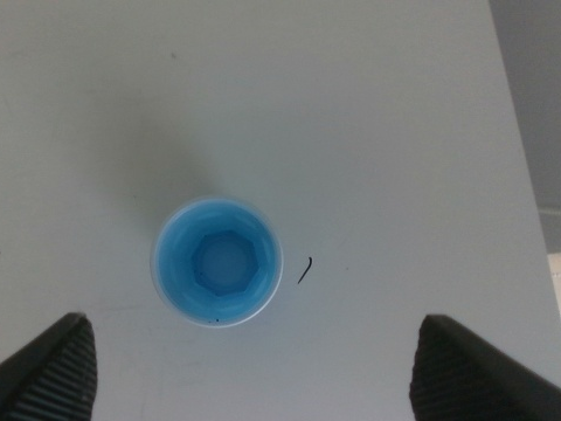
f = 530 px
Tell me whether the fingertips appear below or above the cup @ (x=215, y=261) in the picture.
Below.

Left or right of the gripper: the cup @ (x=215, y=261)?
Left.

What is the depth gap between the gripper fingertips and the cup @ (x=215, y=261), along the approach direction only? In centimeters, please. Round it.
Approx. 23 centimeters.

